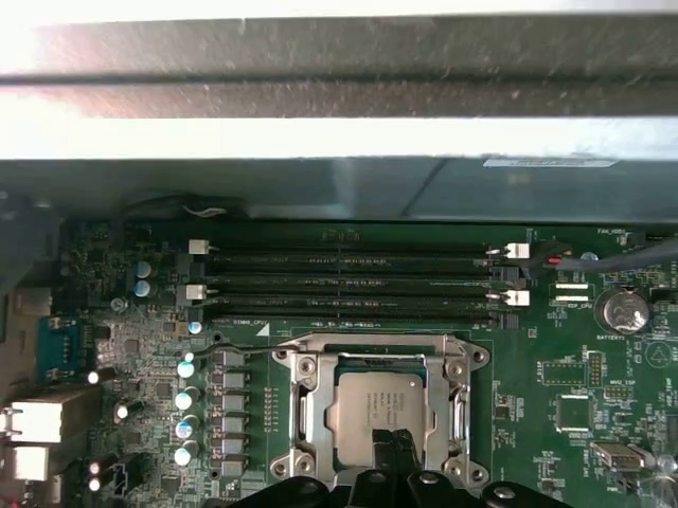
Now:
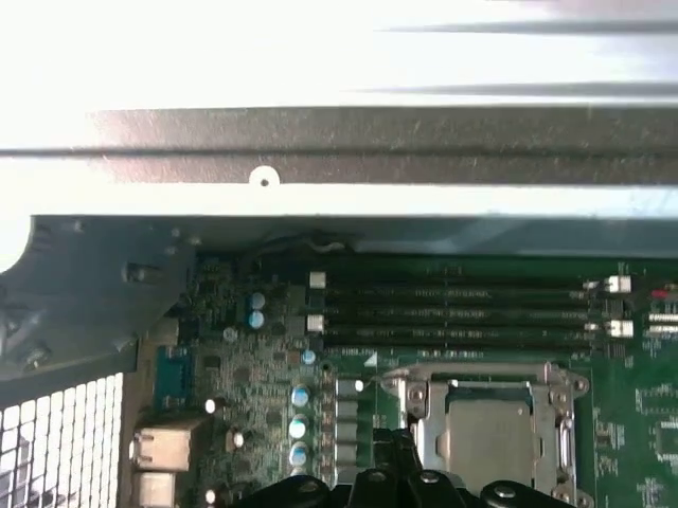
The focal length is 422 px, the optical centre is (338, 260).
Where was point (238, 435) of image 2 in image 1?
[122, 407]
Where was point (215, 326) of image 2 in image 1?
[104, 296]
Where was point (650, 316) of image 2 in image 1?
[557, 285]
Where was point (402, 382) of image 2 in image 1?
[292, 354]
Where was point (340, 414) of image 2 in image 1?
[228, 385]
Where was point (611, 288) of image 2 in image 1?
[509, 255]
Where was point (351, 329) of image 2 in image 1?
[243, 298]
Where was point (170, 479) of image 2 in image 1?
[43, 453]
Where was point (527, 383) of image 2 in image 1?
[421, 355]
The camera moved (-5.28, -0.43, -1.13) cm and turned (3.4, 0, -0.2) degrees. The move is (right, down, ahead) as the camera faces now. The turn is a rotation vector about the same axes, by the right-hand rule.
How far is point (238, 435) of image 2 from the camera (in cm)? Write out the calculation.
Same point in image 1: (122, 407)
Lens distortion: small
Corrected for the turn = (122, 407) rotated by (-3.4, 0, 0.2) degrees = (116, 435)
Shift in x = 116 − 238 = -122 px
Pixels from centre = 116 − 338 = -222 px
Depth = (focal length × move right − pixels from centre × move ahead) ÷ shift = (422 × (-5.28) − (-222) × (-1.13)) ÷ (-122) = (-2228.16 − 250.86) ÷ (-122) = -2479.02 ÷ (-122) = 20.3 cm
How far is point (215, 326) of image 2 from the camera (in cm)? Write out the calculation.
Same point in image 1: (104, 296)
Lens distortion: small
Corrected for the turn = (104, 296) rotated by (-3.4, 0, 0.2) degrees = (102, 321)
Shift in x = 102 − 215 = -113 px
Pixels from centre = 102 − 338 = -236 px
Depth = (focal length × move right − pixels from centre × move ahead) ÷ shift = (422 × (-5.28) − (-236) × (-1.13)) ÷ (-113) = (-2228.16 − 266.68) ÷ (-113) = -2494.84 ÷ (-113) = 22.1 cm
